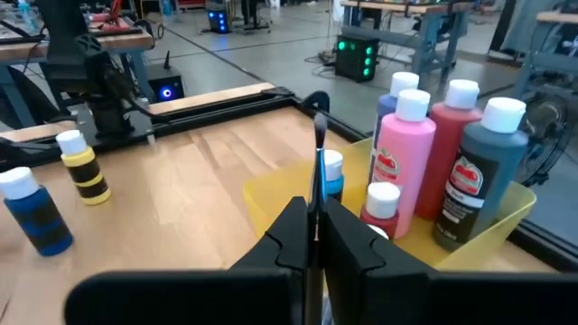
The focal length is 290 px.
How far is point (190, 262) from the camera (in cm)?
31.3
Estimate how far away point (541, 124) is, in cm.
147.6
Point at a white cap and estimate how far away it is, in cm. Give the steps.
Position in the image: (504, 111)
Opposite edges: (497, 132), (509, 97)
Apparent size = sqrt((509 - 497)**2 + (132 - 97)**2) = 37 px
True size ~ 3.2 cm
Depth = focal length * true size / apparent size = 290 * 3.2 / 37 = 25.1 cm
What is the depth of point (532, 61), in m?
2.325
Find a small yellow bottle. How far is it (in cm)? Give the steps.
Position in the image: (79, 158)
Opposite edges: (66, 131), (101, 202)
Apparent size = sqrt((101 - 66)**2 + (202 - 131)**2) = 79 px
True size ~ 10.2 cm
Depth = focal length * true size / apparent size = 290 * 10.2 / 79 = 37.4 cm
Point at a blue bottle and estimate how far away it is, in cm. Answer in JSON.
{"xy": [29, 202], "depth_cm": 28.9}
